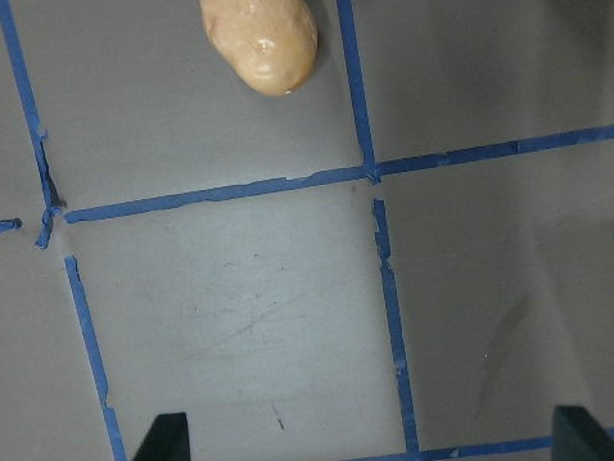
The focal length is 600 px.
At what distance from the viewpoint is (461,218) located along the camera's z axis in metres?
0.439

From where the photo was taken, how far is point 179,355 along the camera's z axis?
0.480 m

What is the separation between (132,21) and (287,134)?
0.441 ft

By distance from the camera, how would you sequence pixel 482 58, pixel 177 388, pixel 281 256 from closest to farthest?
pixel 482 58 → pixel 281 256 → pixel 177 388

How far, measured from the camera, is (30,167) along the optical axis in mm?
451

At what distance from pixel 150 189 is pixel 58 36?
0.126m

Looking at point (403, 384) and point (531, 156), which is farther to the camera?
point (403, 384)

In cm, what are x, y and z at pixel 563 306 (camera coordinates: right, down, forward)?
(19.5, 5.8, 45.0)

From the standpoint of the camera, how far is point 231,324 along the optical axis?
0.471 m

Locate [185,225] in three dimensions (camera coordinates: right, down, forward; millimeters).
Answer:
(-92, -4, 454)

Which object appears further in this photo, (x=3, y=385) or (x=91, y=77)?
(x=3, y=385)

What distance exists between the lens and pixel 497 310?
0.454m

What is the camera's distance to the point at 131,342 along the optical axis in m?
0.480

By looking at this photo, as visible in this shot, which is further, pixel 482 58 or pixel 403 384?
pixel 403 384

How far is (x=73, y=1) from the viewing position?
420 millimetres

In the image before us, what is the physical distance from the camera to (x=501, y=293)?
0.451 meters

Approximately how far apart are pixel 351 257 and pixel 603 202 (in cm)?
18.8

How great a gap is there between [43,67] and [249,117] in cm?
15.4

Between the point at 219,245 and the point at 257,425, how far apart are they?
0.153 metres

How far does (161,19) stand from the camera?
41.9cm

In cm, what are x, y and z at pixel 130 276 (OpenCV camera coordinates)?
(-13.7, 3.6, 46.7)

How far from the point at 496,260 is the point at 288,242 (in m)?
0.157

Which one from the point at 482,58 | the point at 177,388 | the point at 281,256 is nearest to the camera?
the point at 482,58
